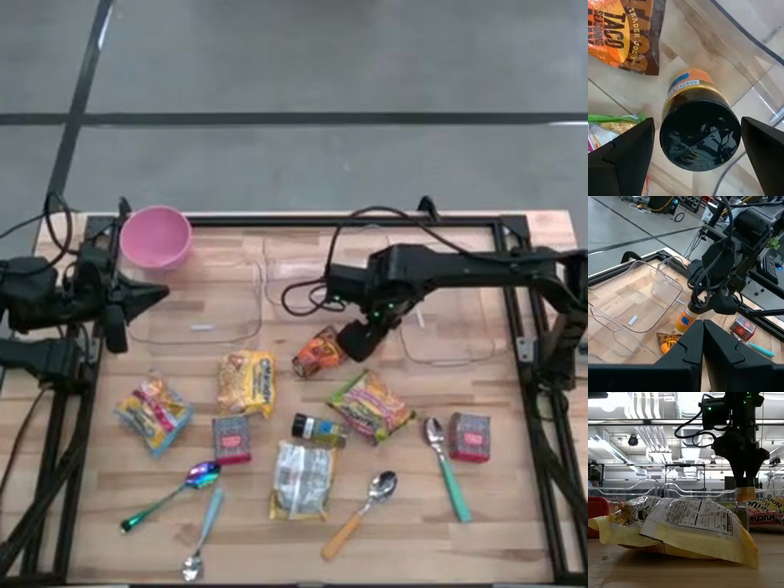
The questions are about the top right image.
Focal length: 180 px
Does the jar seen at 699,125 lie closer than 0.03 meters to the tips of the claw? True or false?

true

